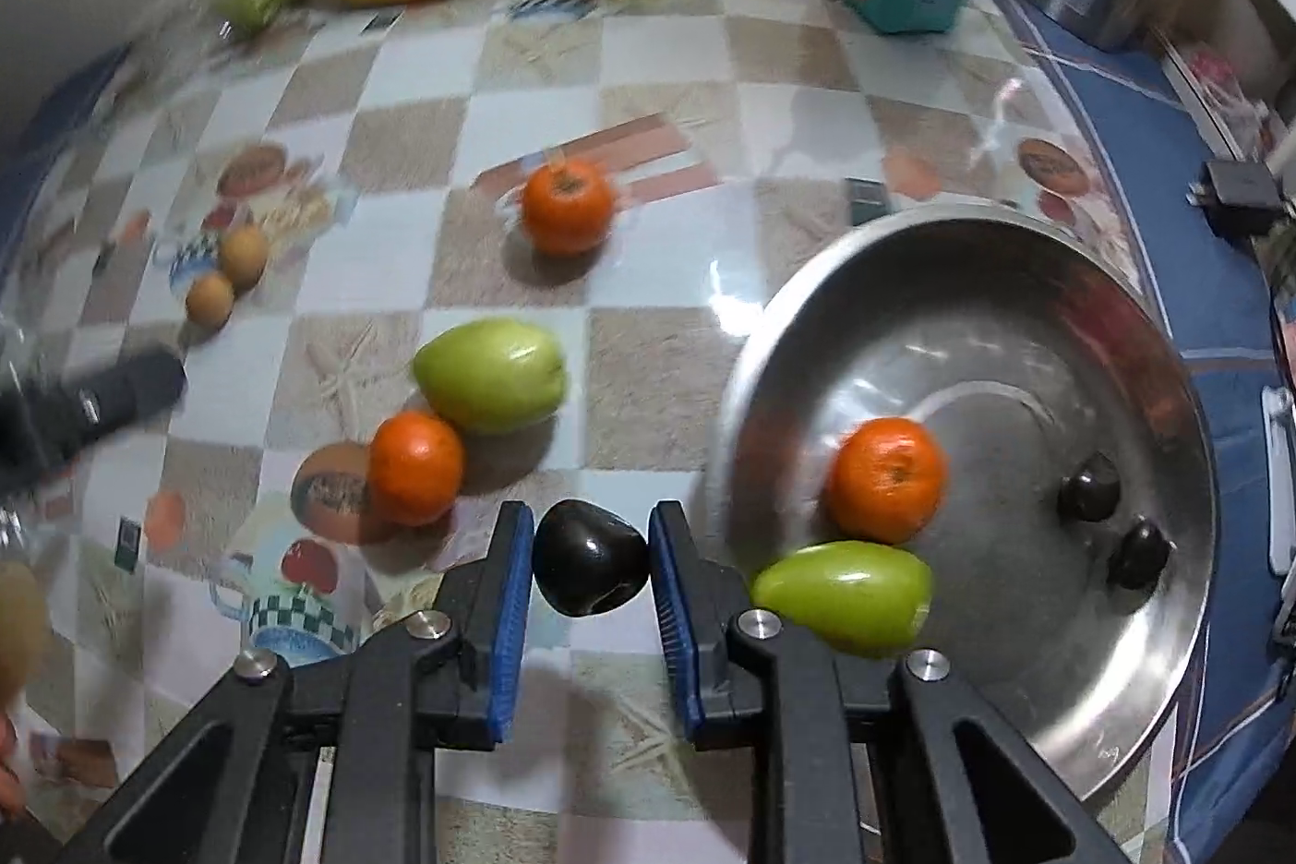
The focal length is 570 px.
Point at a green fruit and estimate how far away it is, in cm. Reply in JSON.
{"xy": [492, 374], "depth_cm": 17.3}
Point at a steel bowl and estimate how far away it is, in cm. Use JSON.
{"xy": [979, 324], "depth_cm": 19.0}
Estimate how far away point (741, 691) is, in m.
0.070
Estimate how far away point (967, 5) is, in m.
0.267
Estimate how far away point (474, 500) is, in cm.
19.5
